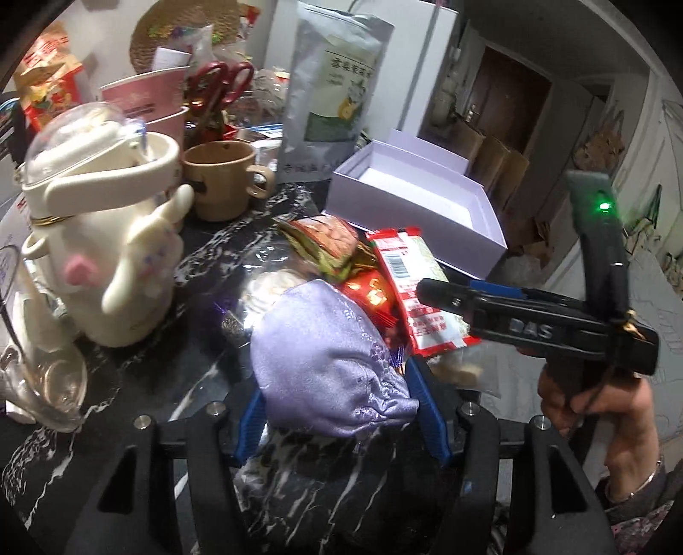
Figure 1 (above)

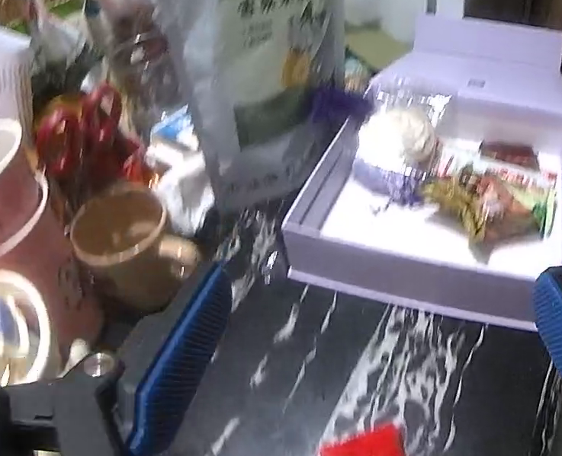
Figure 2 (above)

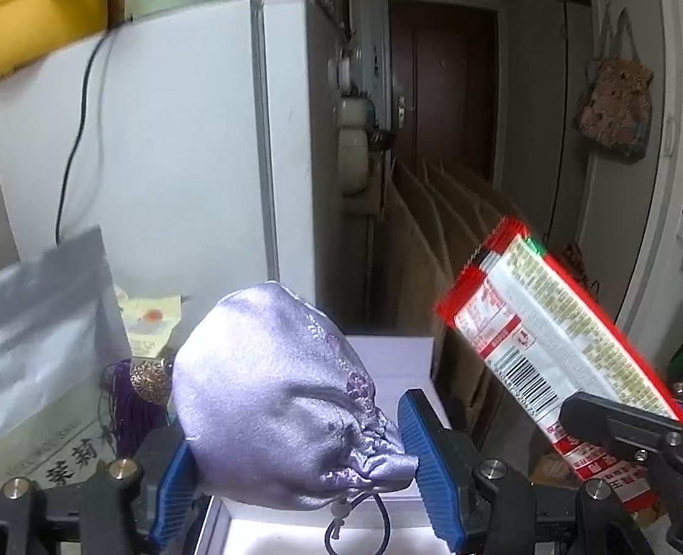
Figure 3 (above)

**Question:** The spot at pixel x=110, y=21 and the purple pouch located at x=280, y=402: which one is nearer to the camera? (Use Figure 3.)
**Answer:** The purple pouch located at x=280, y=402.

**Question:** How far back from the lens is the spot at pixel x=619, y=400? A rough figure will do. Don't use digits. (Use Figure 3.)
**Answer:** Eleven centimetres.

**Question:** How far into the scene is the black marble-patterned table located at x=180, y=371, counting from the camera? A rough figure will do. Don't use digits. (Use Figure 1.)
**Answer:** Fifteen centimetres.

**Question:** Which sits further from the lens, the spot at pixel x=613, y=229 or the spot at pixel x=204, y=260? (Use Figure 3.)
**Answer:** The spot at pixel x=613, y=229.

